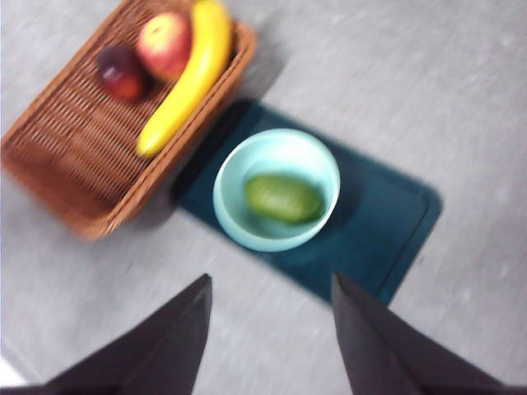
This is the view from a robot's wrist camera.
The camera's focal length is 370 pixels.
Question: so is the avocado at pixel (283,197) left of the tool tip or what
Answer: no

Question: How much further along its pointing direction must the tool tip go to reach the level of the avocado at pixel (283,197)? Use a full sentence.
Answer: Depth-wise, along the approach, the avocado at pixel (283,197) lies in front of the fingers by 22.2 cm.

Question: How far does the hand need to go straight ahead to be even with the teal bowl at pixel (275,145)? Use a full sentence.
Answer: The remaining forward travel before the fingers are even with the teal bowl at pixel (275,145) is 26.5 cm.

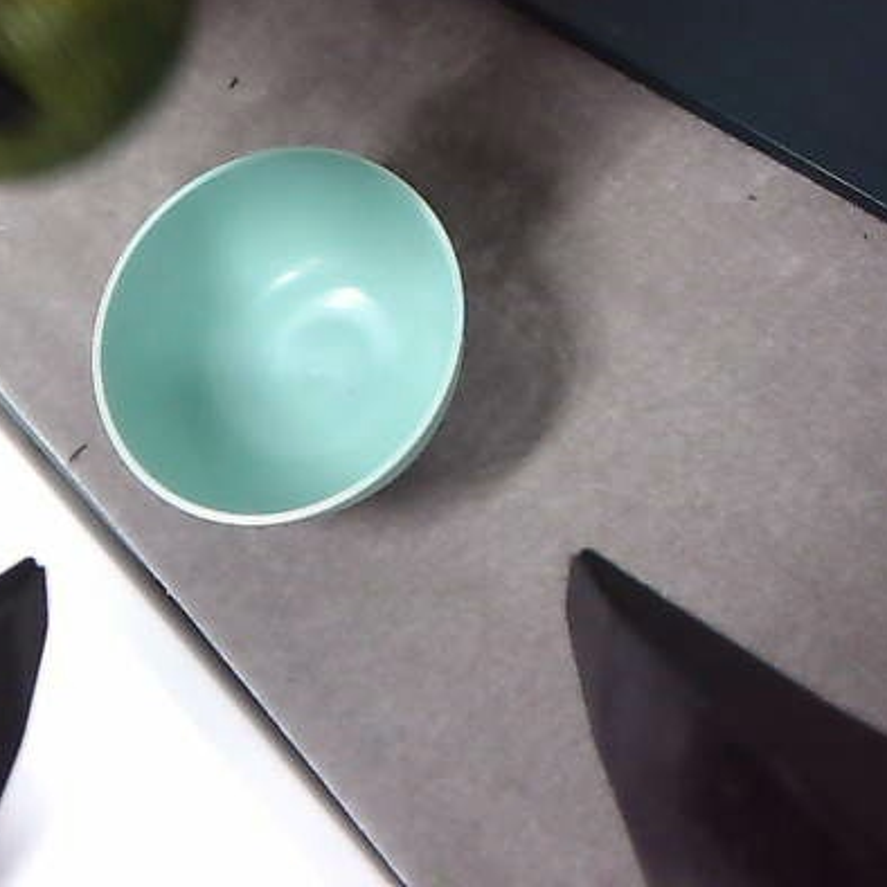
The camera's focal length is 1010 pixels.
Question: so is the held avocado at pixel (46,25) left of the tool tip or what
Answer: yes

Question: How much further along its pointing direction must the tool tip go to reach the level of the empty bowl at pixel (280,334)? Use a full sentence.
Answer: Depth-wise, along the approach, the empty bowl at pixel (280,334) lies in front of the fingers by 23.2 cm.

Question: How far does the hand need to go straight ahead to be even with the held avocado at pixel (46,25)? Use a full sentence.
Answer: The remaining forward travel before the fingers are even with the held avocado at pixel (46,25) is 6.2 cm.

